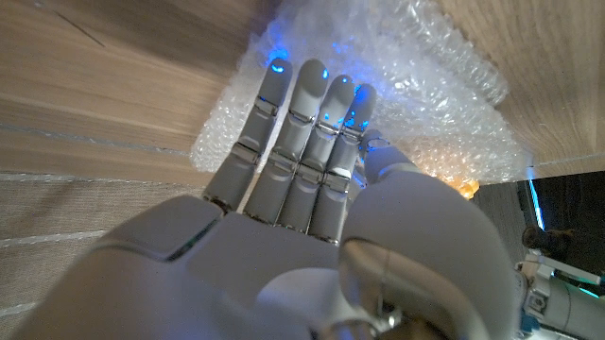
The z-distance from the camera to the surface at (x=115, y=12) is 4.0 in.
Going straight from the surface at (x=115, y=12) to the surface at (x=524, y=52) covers 9.1 in.
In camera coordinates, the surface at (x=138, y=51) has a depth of 4.9 in.
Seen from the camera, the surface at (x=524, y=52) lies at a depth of 5.2 in.
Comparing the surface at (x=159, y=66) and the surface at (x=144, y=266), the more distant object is the surface at (x=159, y=66).
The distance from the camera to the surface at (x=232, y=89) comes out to 6.0 in.
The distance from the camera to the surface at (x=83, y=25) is 4.3 in.
